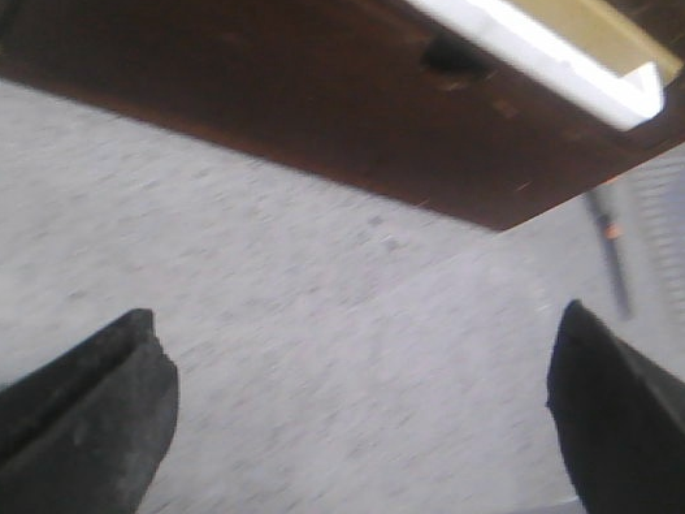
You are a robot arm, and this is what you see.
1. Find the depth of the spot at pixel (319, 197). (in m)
Roughly 0.355 metres.
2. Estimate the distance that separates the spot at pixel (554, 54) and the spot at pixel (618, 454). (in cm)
Looks like 20.8 centimetres.
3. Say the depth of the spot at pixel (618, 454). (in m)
The depth is 0.090 metres.
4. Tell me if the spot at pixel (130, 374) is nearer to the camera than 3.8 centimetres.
no
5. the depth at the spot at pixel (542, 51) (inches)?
The camera is 10.1 inches from the spot at pixel (542, 51).
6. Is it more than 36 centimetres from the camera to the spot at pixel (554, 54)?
no
